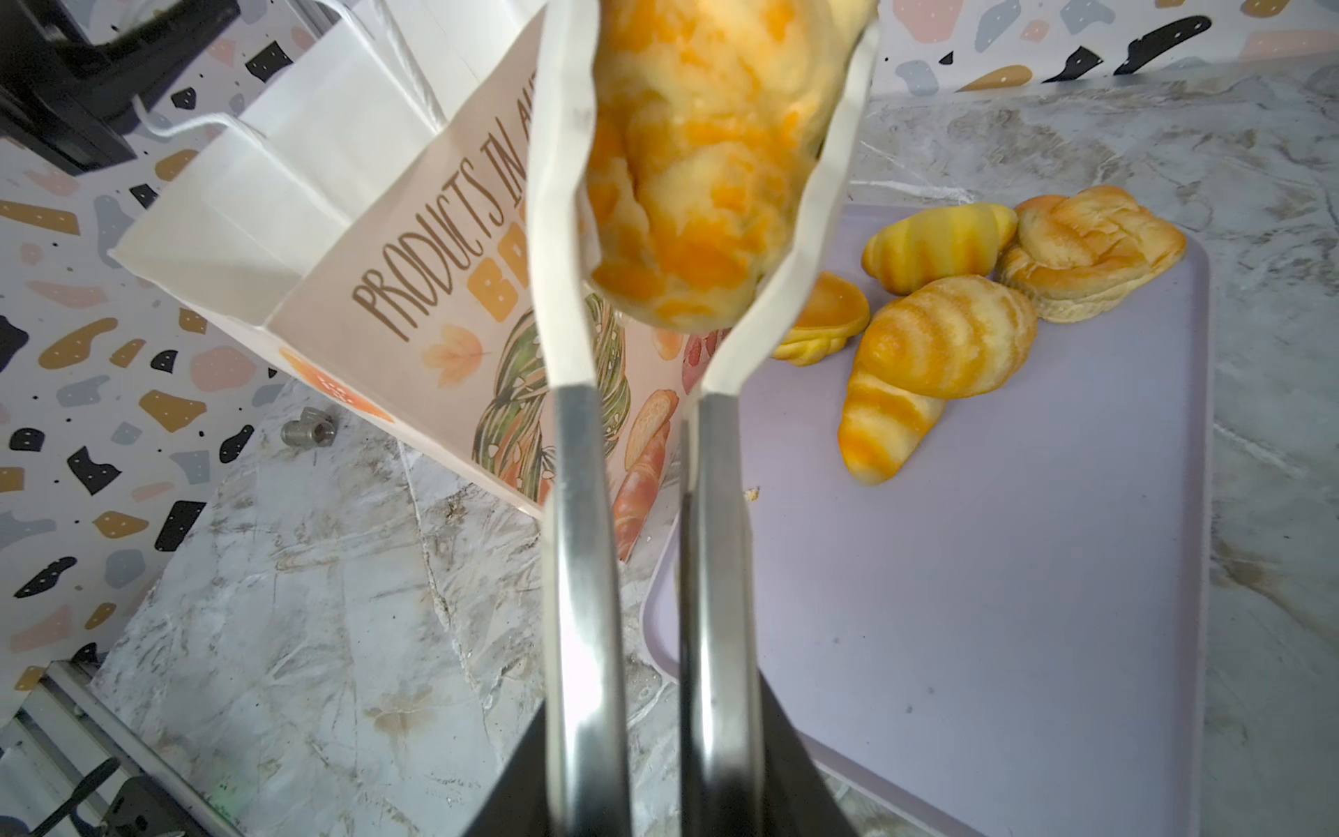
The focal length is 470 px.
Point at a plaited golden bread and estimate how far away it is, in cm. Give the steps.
Location: (1090, 248)
Opposite edges: (1048, 195), (1122, 300)
Apparent size = √((1122 - 1048)² + (300 - 195)²) = 128 px
True size ≈ 7.9 cm
Distance from the camera = focal length · true size / apparent size = 470 · 7.9 / 128 = 29.0 cm
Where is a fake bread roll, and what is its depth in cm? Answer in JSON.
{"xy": [950, 239], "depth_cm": 30.4}
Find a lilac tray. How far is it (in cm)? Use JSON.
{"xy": [983, 600], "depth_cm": 26.3}
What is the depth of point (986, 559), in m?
0.271
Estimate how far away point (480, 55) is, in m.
0.243
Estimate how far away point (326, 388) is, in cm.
17.4
